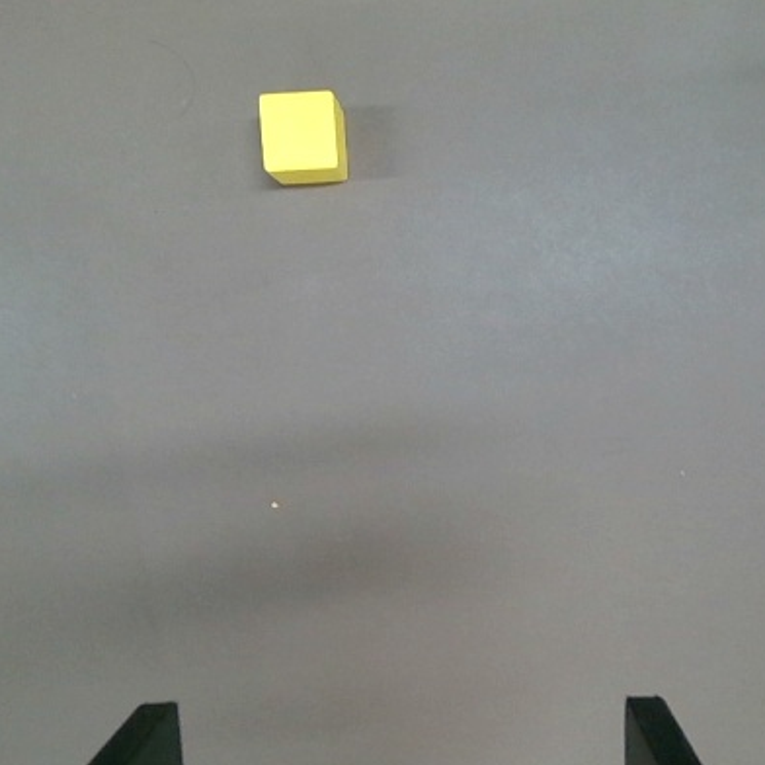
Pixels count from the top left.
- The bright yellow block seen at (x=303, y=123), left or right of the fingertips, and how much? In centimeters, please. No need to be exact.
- 8 cm left.
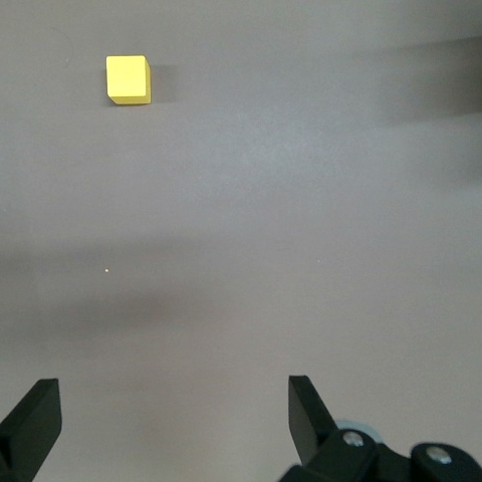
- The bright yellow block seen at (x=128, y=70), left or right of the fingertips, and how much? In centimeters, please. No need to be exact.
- 8 cm left.
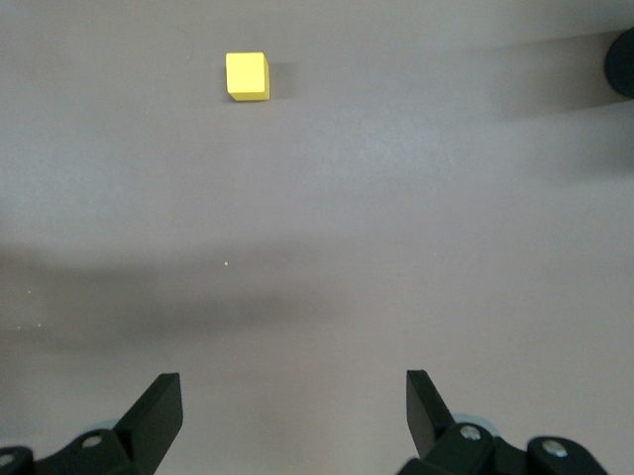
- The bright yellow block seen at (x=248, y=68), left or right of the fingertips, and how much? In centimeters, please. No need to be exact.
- 8 cm left.
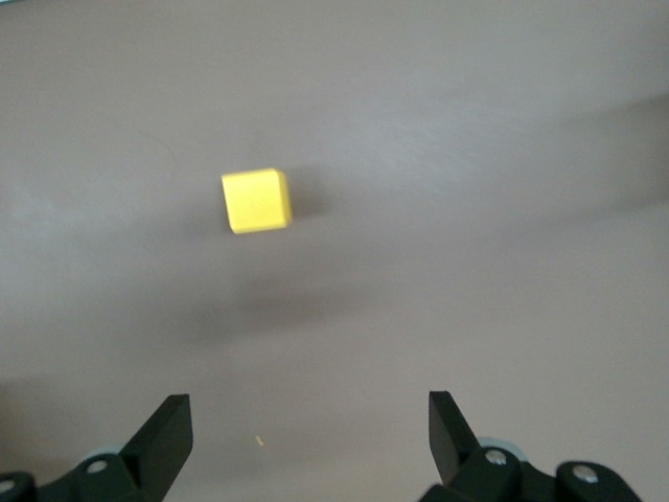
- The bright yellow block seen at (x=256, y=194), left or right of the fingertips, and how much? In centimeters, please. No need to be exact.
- 6 cm left.
